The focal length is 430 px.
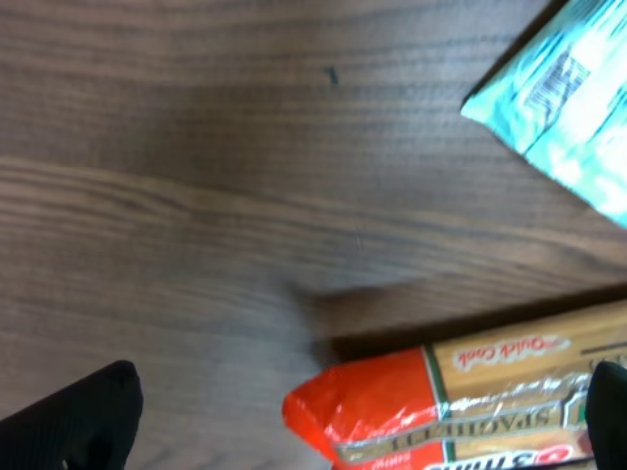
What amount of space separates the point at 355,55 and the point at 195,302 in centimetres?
14.2

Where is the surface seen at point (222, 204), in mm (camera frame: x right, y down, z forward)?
(-42, -14, 204)

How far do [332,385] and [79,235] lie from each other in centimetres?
14.2

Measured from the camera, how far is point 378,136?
186 millimetres

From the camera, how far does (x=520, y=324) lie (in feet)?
0.626

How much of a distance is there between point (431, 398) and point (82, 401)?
0.453 ft

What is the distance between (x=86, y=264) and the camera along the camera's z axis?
0.223m

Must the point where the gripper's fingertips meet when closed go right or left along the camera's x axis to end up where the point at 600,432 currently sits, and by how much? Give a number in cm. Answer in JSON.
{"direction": "right", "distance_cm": 4.8}

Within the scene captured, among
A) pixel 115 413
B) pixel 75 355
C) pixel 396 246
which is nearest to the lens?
pixel 115 413

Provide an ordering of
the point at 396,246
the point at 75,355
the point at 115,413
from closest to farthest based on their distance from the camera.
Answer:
the point at 115,413, the point at 396,246, the point at 75,355

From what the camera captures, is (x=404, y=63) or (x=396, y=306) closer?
(x=404, y=63)

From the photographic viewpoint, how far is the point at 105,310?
0.231 meters

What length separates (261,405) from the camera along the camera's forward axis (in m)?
0.242

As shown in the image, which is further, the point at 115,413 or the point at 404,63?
the point at 404,63

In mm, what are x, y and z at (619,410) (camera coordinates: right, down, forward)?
(55, 32, 71)

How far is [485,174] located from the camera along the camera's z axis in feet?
0.608

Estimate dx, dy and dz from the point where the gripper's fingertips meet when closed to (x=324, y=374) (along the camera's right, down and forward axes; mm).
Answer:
(-3, 31, 103)

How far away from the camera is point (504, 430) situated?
178 millimetres

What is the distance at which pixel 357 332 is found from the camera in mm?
220

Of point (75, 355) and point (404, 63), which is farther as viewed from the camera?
point (75, 355)

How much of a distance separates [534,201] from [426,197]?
5.1 centimetres

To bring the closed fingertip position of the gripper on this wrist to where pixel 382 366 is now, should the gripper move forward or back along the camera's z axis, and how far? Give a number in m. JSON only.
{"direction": "forward", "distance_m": 0.096}

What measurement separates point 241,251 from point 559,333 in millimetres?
152

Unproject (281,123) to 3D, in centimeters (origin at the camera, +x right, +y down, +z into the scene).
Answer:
(-1.4, -4.9, 18.9)

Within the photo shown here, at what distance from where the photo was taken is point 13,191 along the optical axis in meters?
0.213

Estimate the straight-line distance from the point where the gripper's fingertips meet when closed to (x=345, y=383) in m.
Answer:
0.099
